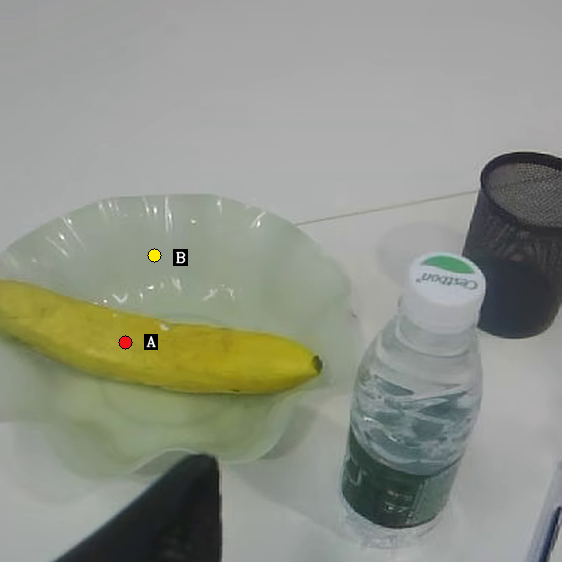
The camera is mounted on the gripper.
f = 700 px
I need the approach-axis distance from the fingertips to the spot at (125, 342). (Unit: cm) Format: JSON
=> {"value_cm": 27.3}
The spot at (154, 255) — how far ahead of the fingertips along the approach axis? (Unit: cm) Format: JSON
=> {"value_cm": 35.5}
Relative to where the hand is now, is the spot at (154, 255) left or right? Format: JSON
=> {"value": "left"}
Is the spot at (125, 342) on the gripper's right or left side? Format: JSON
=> {"value": "left"}
